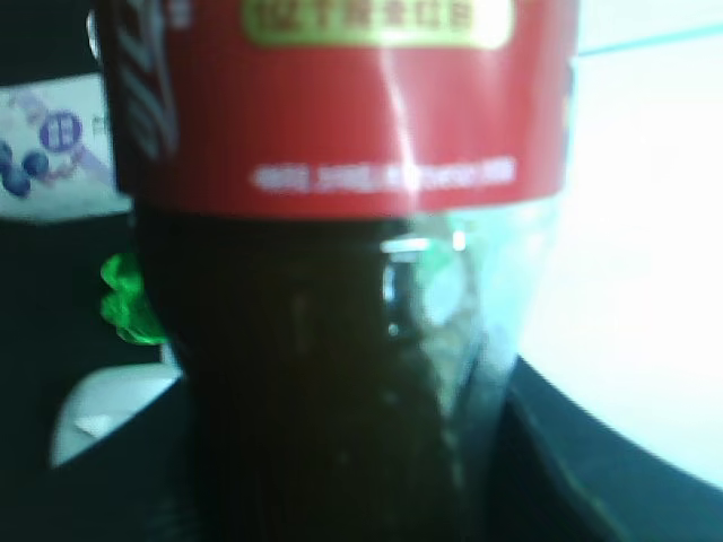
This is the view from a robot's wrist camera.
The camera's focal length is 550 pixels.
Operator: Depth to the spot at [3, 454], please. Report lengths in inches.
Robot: 11.7 in.
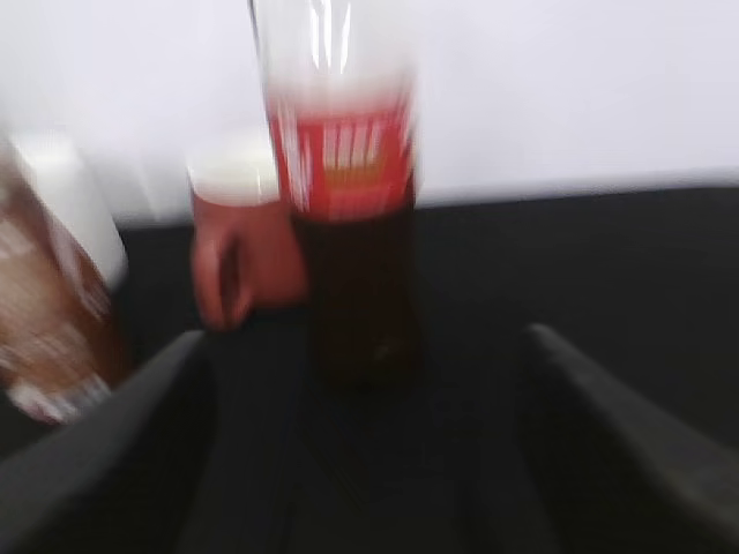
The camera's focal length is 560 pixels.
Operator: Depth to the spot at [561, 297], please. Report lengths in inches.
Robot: 14.3 in.
